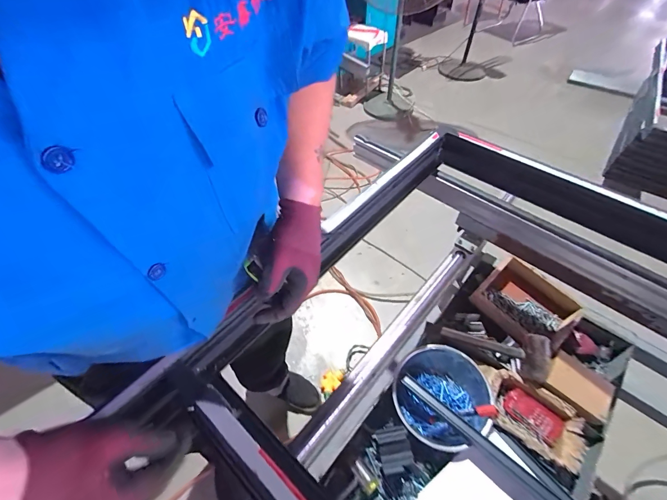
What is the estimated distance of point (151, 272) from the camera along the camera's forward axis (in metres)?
0.26

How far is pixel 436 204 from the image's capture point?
5.432 feet

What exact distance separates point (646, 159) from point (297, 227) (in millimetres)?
2226

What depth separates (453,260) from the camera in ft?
2.67

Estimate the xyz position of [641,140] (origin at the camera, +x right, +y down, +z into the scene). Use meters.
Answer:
(1.696, -0.602, 1.751)

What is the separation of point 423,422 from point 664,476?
1.04m

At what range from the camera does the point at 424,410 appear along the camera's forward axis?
726mm

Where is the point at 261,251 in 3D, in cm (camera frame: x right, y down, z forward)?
(-9.3, 0.3, 41.5)

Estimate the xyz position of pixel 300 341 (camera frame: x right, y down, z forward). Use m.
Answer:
(-0.152, 0.421, 1.465)

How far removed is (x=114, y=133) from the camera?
0.604 feet

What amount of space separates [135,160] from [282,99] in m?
0.14

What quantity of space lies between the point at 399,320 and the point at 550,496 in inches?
15.58

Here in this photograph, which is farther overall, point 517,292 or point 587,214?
point 517,292

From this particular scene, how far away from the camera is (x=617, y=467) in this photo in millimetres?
1119

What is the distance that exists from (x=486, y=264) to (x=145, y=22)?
0.99 m

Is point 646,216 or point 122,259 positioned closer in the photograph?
point 122,259

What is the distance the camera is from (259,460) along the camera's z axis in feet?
1.14

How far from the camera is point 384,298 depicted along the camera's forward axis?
1594mm

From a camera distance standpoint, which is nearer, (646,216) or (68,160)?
(68,160)

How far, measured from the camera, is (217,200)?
270mm

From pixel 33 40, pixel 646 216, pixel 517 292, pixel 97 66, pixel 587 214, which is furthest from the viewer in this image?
pixel 517 292

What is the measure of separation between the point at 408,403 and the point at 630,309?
49.2cm

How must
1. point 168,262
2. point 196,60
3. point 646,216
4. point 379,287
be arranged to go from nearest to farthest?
point 196,60, point 168,262, point 646,216, point 379,287
